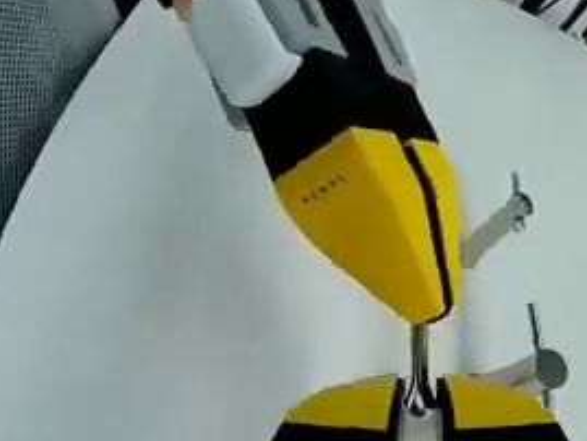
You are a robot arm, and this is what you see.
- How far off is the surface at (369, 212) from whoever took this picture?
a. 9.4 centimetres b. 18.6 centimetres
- a
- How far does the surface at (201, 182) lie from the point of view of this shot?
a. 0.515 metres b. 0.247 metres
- b
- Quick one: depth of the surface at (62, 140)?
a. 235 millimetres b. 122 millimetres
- a
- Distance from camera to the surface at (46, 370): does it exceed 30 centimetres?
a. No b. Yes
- a
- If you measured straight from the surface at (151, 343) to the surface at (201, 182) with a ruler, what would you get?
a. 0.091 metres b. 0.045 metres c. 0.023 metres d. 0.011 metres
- a
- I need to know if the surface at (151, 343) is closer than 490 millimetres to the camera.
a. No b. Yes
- b
